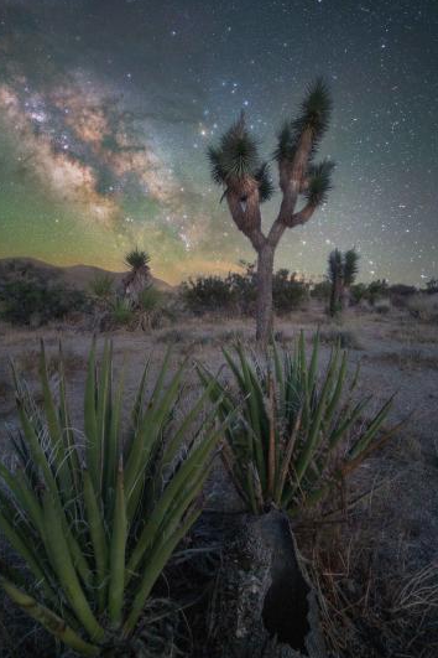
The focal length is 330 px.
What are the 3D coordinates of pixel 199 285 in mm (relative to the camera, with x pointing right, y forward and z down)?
(-1137, 19534, -2559)

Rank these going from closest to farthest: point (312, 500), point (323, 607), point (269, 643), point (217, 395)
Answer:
point (269, 643) < point (323, 607) < point (312, 500) < point (217, 395)

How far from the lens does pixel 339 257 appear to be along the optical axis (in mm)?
21071

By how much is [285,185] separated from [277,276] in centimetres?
1247

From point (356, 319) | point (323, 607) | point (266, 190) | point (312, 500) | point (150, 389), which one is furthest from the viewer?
point (356, 319)

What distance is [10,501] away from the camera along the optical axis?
1.21 m

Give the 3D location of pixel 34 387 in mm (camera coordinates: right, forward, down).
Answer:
(-3246, 5817, 1011)

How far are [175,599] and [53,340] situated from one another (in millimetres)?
10939

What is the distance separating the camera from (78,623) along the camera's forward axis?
102cm

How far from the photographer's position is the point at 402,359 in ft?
26.0

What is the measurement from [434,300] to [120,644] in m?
29.7

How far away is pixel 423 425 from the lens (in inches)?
170

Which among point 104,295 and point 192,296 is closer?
point 104,295

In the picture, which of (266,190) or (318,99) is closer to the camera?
(318,99)

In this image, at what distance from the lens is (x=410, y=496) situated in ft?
8.94

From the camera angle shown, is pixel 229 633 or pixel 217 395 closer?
pixel 229 633

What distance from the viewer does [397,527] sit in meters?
2.19

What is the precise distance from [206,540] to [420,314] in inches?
787

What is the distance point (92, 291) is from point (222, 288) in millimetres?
7728

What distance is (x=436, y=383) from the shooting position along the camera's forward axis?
631 cm

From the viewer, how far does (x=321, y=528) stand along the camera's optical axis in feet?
4.98

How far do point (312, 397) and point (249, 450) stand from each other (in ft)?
2.03

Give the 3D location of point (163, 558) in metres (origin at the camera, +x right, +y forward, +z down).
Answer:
(-0.15, 0.92, 0.63)
